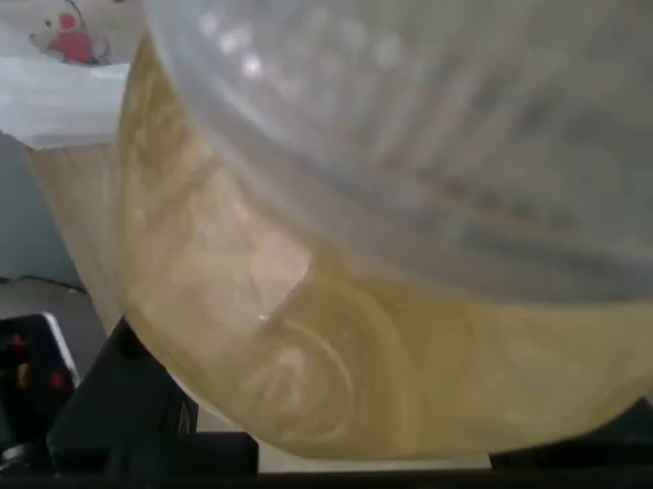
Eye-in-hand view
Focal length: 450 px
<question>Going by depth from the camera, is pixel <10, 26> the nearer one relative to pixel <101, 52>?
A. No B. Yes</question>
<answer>B</answer>
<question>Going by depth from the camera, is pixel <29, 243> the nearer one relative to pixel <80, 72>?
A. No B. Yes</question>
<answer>A</answer>
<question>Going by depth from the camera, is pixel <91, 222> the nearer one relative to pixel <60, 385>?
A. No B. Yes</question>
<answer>B</answer>
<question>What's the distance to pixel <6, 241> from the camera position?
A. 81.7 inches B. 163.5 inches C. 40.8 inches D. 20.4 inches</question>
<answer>C</answer>
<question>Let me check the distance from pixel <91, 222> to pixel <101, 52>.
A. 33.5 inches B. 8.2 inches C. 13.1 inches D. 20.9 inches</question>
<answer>B</answer>
